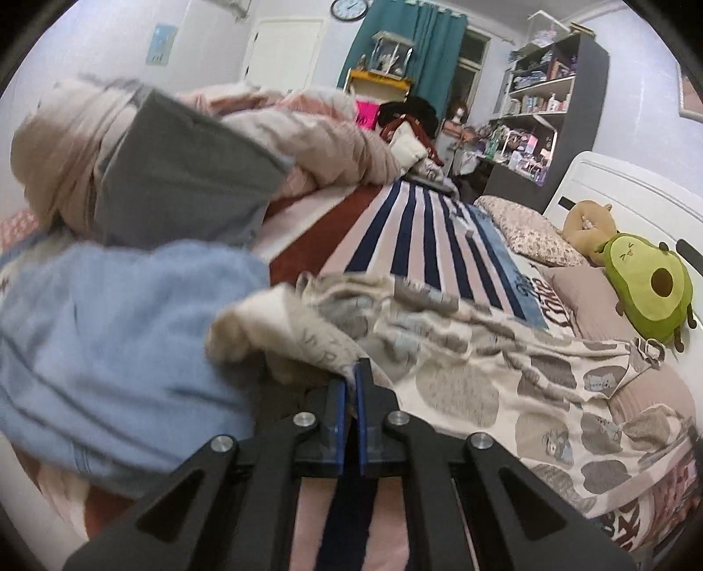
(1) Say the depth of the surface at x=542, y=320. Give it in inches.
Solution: The surface at x=542, y=320 sits about 19 inches away.
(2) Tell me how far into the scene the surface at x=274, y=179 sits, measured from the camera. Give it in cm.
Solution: Somewhere near 42 centimeters.
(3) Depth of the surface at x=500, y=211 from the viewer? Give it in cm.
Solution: Around 104 centimeters.
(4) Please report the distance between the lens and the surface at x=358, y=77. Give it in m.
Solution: Somewhere near 2.02 meters.
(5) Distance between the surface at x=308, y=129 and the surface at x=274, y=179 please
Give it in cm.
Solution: About 26 centimeters.
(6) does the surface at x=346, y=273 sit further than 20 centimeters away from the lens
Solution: Yes
